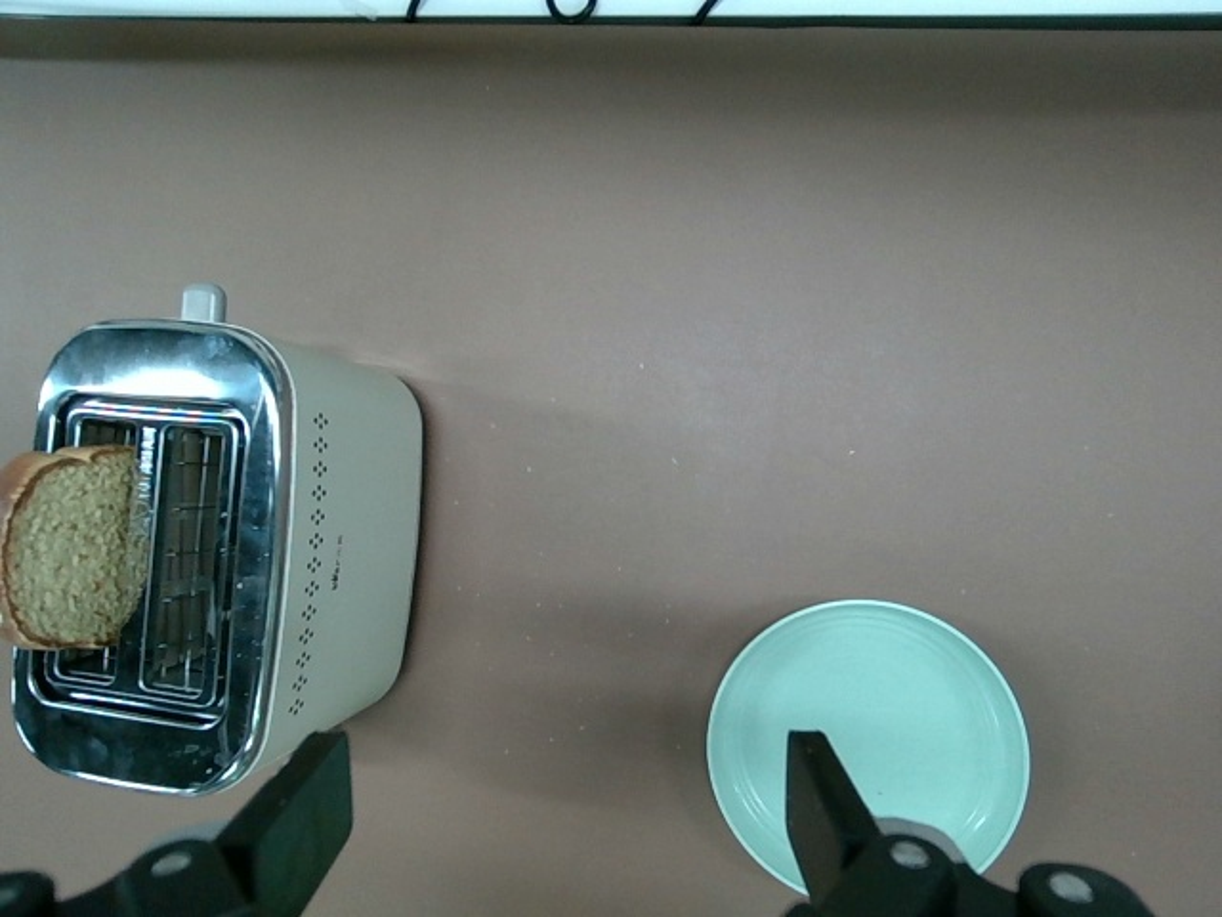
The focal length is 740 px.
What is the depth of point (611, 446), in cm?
52.8
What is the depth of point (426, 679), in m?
0.549
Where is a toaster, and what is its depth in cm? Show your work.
Position in the image: (327, 554)
Opposite edges: (198, 793), (241, 327)
Size in the image = √((241 − 198)² + (793 − 327)²) = 468 px
Physical size ≈ 24.1 cm
Depth = focal length × physical size / size in the image = 740 × 24.1 / 468 = 38.1 cm
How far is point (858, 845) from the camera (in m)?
0.112
